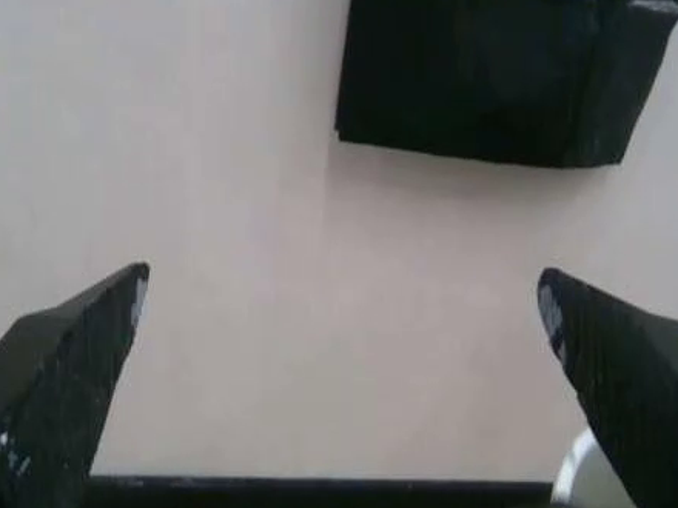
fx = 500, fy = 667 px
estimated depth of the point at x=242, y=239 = 51.7 cm
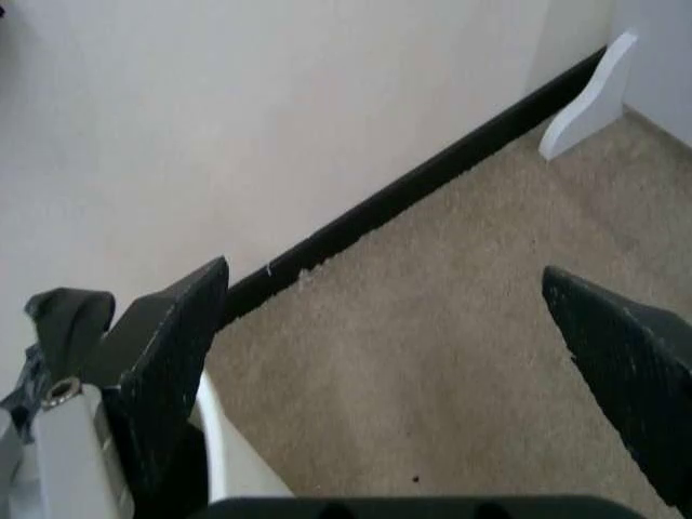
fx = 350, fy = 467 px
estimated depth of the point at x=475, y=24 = 49.6 cm
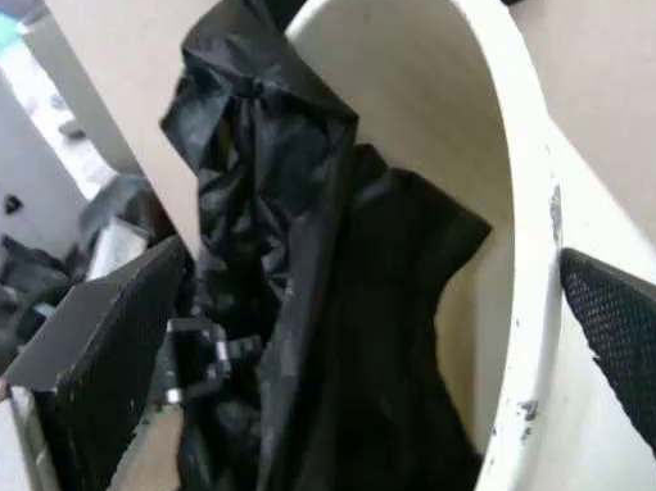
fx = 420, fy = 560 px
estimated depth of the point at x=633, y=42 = 37.8 cm
